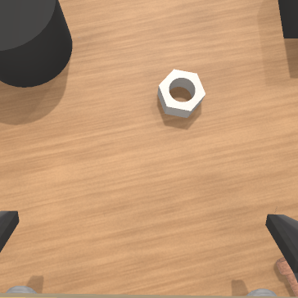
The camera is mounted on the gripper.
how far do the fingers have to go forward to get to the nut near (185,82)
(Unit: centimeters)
about 6.7 cm

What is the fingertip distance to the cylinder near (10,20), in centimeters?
about 9.3 cm

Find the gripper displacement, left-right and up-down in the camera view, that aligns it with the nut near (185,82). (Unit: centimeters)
2.0 cm right, then 2.9 cm up

